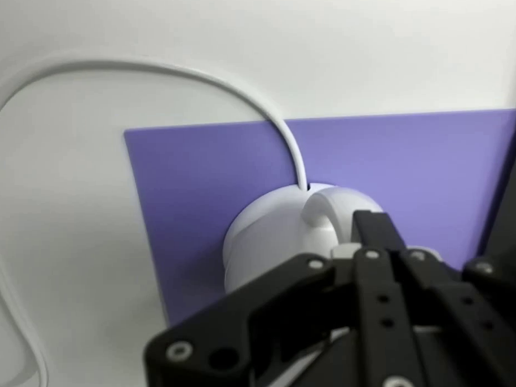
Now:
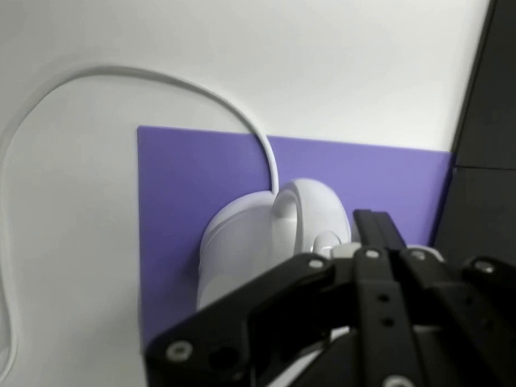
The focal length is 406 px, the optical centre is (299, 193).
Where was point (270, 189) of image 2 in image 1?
[296, 183]
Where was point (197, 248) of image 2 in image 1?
[220, 254]
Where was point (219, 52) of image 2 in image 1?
[212, 21]
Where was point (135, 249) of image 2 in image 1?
[150, 263]
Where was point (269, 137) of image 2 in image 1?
[288, 122]
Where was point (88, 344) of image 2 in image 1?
[120, 357]
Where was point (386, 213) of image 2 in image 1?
on the gripper
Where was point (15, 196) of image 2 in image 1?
[1, 225]
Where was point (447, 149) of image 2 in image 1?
[515, 106]
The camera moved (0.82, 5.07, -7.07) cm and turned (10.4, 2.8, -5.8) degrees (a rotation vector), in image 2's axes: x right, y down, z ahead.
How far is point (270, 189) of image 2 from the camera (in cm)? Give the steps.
Match in image 1: (296, 183)
Lens distortion: small
With the camera's turn undone = (296, 183) rotated by (-10.4, -2.8, 5.8) degrees = (273, 256)
Parallax in y = 256 - 189 = 67 px
Pixels from centre = 256 - 193 = 63 px
Depth = (focal length × move down - pixels from centre × move ahead) / parallax = (406 × 5.07 - 63 × (-7.07)) / 67 = (2058.42 - (-445.41)) / 67 = 2503.83 / 67 = 37.4 cm
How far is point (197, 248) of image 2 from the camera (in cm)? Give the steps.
Match in image 1: (220, 254)
Lens distortion: small
With the camera's turn undone = (220, 254) rotated by (-10.4, -2.8, 5.8) degrees = (185, 323)
Parallax in y = 323 - 248 = 75 px
Pixels from centre = 323 - 193 = 130 px
Depth = (focal length × move down - pixels from centre × move ahead) / parallax = (406 × 5.07 - 130 × (-7.07)) / 75 = (2058.42 - (-919.1)) / 75 = 2977.52 / 75 = 39.7 cm
